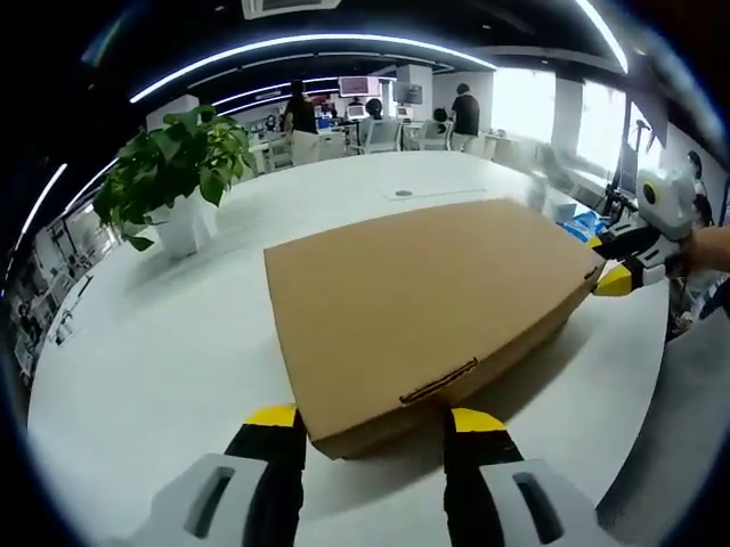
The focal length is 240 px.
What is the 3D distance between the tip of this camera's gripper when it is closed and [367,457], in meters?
0.069

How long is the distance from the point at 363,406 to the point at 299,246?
131 millimetres

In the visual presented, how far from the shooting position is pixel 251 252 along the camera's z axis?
35.9 centimetres

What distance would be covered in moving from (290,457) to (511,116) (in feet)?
17.469

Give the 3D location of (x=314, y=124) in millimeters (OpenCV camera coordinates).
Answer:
(-683, -1876, 2072)

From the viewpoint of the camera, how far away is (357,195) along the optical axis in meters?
0.517

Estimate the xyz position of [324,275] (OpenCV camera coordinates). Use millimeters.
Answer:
(-32, -13, 147)

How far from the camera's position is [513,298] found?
0.418 ft

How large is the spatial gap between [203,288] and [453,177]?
690mm

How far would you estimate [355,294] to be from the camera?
133mm

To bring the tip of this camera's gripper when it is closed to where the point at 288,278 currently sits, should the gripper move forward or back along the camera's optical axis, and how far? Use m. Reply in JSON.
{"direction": "forward", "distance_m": 0.023}

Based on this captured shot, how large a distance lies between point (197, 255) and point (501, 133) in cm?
485.7

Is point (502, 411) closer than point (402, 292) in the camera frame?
No

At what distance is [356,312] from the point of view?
0.402ft

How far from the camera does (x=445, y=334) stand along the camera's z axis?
11.1 cm

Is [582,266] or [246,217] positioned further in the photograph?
[246,217]

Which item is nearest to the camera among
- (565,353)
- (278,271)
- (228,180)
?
(278,271)

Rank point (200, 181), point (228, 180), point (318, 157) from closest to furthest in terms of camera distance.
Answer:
point (200, 181), point (228, 180), point (318, 157)

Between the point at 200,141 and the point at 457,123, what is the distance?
11.081 feet

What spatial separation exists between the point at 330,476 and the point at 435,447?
80mm

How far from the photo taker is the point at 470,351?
103 mm

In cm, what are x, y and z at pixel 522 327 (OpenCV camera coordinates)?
(7.8, 1.7, 11.1)

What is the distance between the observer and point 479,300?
0.416ft

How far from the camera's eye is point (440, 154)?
37.06 inches

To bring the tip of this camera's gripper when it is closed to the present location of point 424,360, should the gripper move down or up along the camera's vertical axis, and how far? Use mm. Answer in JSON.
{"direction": "up", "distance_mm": 23}

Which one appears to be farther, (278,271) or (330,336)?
(278,271)

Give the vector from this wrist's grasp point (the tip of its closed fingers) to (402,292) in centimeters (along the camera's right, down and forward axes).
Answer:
(1.7, -5.3, 0.9)
